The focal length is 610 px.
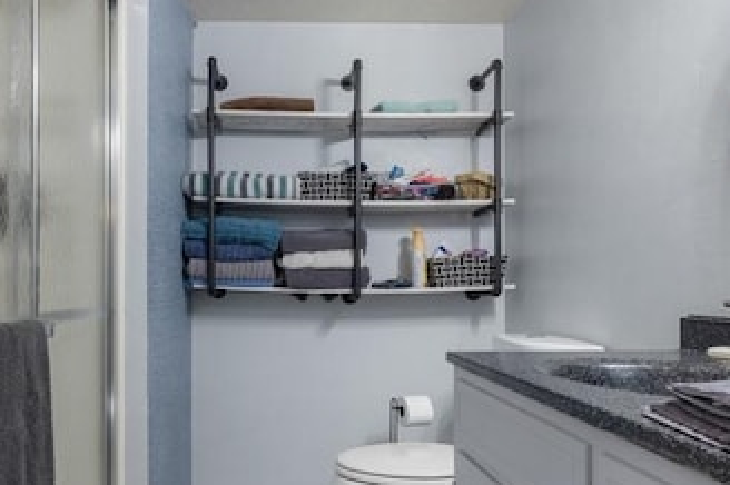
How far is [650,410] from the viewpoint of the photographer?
0.77 metres

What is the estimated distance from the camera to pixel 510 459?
3.55 ft

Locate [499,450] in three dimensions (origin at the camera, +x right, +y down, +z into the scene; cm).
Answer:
(24, 38, 113)

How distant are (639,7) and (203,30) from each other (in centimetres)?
159

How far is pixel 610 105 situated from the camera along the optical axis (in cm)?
193

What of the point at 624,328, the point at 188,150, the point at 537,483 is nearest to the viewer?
the point at 537,483

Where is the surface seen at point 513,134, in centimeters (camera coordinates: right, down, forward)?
(58, -43, 262)

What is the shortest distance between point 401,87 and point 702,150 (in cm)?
132

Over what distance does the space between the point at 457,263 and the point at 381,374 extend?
1.82ft

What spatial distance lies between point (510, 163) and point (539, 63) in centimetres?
42

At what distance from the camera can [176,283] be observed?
82.1 inches

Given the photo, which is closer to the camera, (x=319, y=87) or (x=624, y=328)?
(x=624, y=328)

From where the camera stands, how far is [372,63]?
2.62m

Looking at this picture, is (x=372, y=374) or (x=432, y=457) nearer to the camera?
(x=432, y=457)

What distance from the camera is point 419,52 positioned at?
2.65 metres

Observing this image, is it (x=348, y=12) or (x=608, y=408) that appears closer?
(x=608, y=408)

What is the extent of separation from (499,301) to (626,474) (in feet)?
6.23

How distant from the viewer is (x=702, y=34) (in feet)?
5.17

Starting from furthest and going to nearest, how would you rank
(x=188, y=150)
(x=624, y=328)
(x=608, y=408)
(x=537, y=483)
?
(x=188, y=150) → (x=624, y=328) → (x=537, y=483) → (x=608, y=408)

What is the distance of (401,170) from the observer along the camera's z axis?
2456 mm

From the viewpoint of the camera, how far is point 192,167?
245cm

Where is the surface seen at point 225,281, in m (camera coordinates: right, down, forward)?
(-0.52, 0.15, 2.19)

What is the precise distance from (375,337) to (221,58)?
1.32 metres
